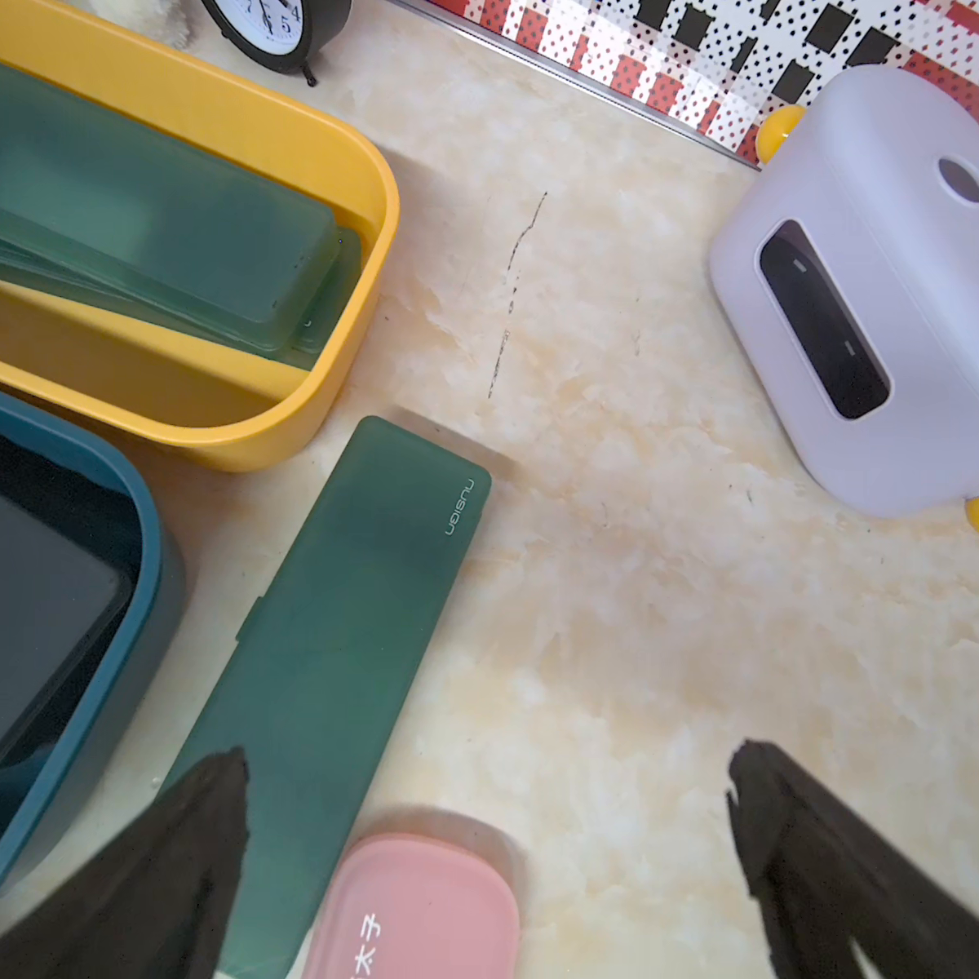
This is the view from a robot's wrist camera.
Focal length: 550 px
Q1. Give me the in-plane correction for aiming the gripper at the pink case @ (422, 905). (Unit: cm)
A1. 2.6 left, 15.2 down

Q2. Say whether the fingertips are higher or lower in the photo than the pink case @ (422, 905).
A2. higher

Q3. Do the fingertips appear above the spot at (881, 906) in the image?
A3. yes

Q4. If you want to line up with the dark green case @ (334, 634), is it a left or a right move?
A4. left

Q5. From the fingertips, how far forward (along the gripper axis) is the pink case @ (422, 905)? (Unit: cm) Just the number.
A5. 6.3

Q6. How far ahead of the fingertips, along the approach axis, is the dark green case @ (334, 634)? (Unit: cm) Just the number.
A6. 11.6

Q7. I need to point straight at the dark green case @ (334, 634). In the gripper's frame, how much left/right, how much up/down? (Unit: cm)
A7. 6.4 left, 6.8 down

